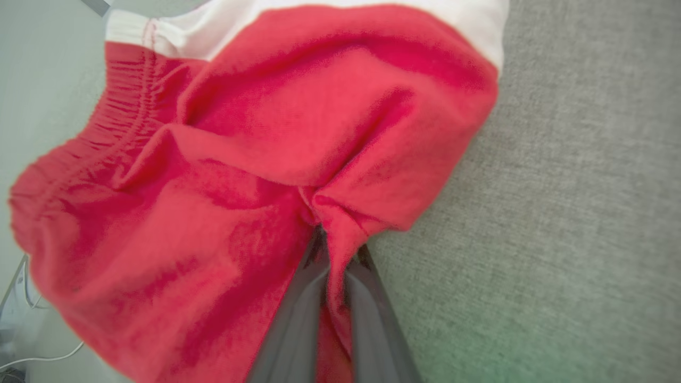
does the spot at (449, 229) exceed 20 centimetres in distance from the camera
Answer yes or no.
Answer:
No
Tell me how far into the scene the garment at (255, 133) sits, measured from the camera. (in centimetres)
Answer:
About 8.8 centimetres.
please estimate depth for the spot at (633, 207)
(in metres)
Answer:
I'd say 0.070 metres.
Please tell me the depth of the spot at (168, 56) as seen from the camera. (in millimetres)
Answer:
104 millimetres from the camera.
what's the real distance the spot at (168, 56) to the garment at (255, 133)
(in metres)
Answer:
0.057 metres
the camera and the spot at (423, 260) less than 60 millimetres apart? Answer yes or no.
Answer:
No
